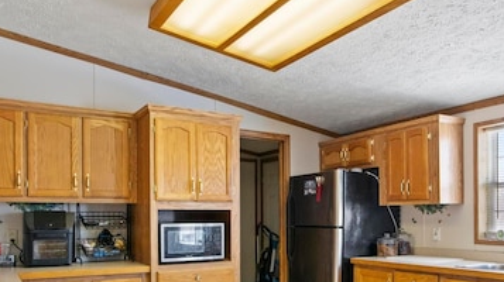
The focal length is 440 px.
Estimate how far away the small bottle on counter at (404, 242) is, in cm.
403.1
